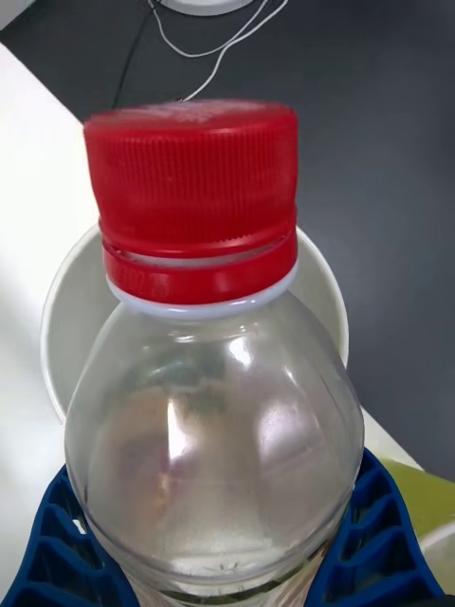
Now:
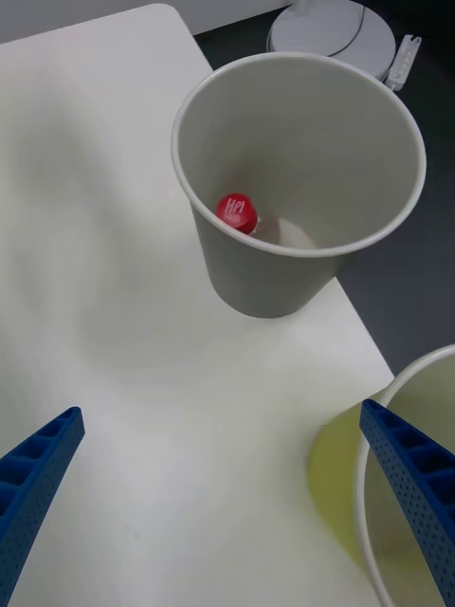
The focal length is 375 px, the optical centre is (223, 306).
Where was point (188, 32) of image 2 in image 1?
[28, 72]
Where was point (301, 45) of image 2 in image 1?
out of view
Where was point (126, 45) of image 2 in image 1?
out of view
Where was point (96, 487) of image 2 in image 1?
out of view
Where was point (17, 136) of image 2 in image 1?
out of view
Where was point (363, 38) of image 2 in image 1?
out of view
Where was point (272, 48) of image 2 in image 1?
out of view
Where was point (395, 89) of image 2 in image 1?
out of view
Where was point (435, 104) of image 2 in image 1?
out of view
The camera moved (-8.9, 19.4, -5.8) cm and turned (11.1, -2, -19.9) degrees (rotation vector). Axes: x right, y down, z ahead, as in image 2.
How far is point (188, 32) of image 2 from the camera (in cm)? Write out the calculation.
Same point in image 1: (28, 72)
Lens distortion: too large to triangulate
Depth ≈ 68.0 cm
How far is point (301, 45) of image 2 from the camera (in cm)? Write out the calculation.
Same point in image 1: out of view, so can't triangulate
Depth ≈ 167.1 cm
